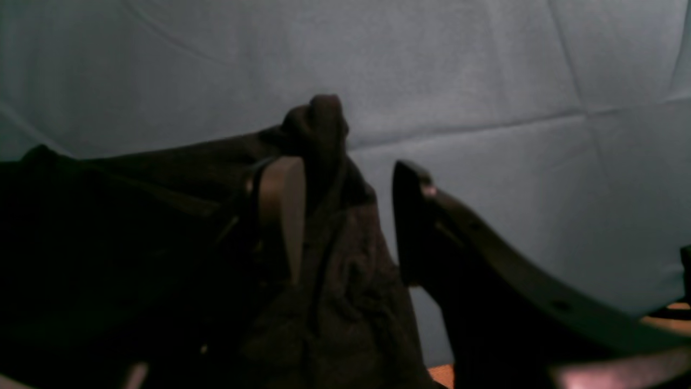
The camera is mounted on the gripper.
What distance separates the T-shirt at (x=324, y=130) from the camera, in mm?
197 millimeters
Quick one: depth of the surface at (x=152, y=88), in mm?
239 millimeters
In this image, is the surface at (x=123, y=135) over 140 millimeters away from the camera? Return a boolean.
true
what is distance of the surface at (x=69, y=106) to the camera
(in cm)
23.4 centimeters
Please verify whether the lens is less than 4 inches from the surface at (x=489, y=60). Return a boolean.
false
